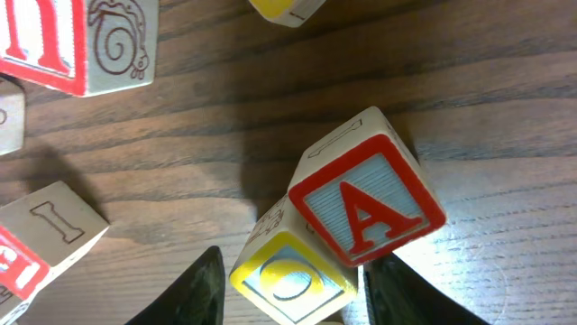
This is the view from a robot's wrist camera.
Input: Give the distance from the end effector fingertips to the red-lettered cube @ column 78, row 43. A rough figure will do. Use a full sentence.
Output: From the fingertips, the distance to the red-lettered cube @ column 78, row 43 comes to 85 mm.
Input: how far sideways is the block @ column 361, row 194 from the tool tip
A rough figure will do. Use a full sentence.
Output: The side offset from the fingertips to the block @ column 361, row 194 works out to 19 mm to the right.
